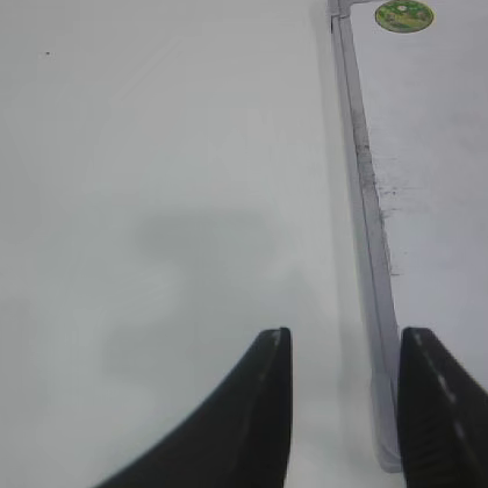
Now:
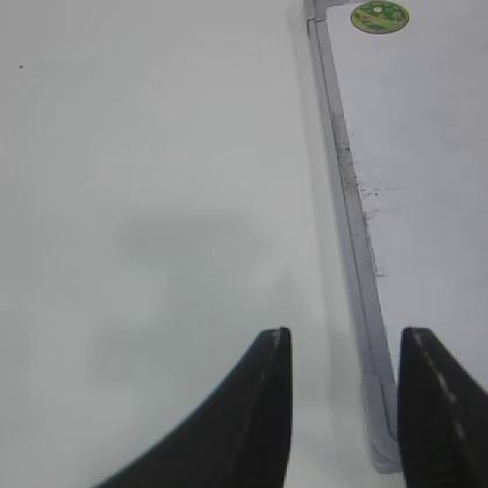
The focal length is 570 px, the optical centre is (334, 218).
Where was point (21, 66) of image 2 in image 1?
[47, 53]
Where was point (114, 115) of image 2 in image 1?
[136, 105]
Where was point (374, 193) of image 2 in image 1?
[392, 192]
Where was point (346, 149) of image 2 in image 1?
[365, 147]
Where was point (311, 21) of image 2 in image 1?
[335, 18]
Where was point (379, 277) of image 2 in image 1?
[393, 276]
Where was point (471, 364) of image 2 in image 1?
[483, 368]
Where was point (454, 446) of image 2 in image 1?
on the gripper
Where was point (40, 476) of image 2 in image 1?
[51, 459]
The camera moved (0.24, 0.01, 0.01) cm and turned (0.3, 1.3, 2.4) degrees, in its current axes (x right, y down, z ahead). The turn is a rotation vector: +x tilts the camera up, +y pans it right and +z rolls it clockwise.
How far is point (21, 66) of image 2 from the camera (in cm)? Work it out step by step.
Same point in image 1: (47, 53)
Lens distortion: small
Without the rotation = (47, 53) rotated by (-0.3, -1.3, -2.4) degrees = (24, 67)
Parallax in x = 24 - 21 = 3 px, too small to triangulate
Depth ≈ 51.8 cm
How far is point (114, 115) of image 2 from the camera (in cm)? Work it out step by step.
Same point in image 1: (136, 105)
Lens distortion: small
Without the rotation = (136, 105) rotated by (-0.3, -1.3, -2.4) degrees = (117, 116)
Parallax in x = 117 - 114 = 3 px, too small to triangulate
Depth ≈ 47.2 cm
